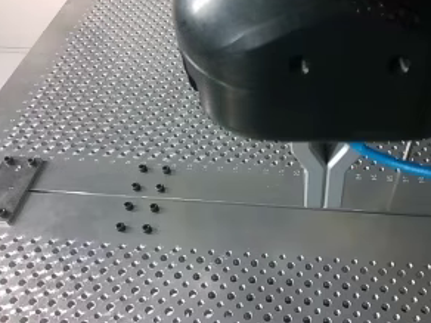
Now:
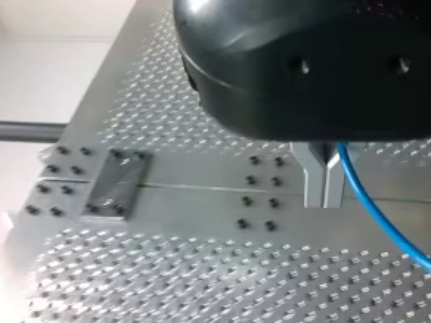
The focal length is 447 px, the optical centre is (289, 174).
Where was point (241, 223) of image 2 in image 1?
[121, 226]
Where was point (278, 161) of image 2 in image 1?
[165, 169]
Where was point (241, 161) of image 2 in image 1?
[130, 169]
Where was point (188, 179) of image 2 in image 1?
[77, 185]
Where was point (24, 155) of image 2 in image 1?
out of view
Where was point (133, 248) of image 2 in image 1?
[14, 249]
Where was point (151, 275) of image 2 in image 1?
[27, 274]
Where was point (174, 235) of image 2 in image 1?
[55, 237]
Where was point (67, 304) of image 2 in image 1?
out of view
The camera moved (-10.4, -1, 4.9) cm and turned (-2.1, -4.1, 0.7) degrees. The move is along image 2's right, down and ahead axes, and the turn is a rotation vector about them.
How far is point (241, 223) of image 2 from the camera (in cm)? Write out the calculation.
Same point in image 1: (121, 226)
Lens distortion: small
Without the rotation = (121, 226) rotated by (2.1, 4.1, -0.7) degrees = (158, 210)
Parallax in x = 158 - 241 = -83 px
Pixels from centre = 158 - 289 = -131 px
Depth = (focal length · move right - pixels from centre · move ahead) / parallax = (447 · (-10.4) - (-131) · 4.9) / (-83) = (-4648.8 - (-641.9)) / (-83) = -4006.9 / (-83) = 48.3 cm
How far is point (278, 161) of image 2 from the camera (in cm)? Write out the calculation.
Same point in image 1: (165, 169)
Lens distortion: small
Without the rotation = (165, 169) rotated by (2.1, 4.1, -0.7) degrees = (199, 154)
Parallax in x = 199 - 278 = -79 px
Pixels from centre = 199 - 289 = -90 px
Depth = (focal length · move right - pixels from centre · move ahead) / parallax = (447 · (-10.4) - (-90) · 4.9) / (-79) = (-4648.8 - (-441)) / (-79) = -4207.8 / (-79) = 53.3 cm
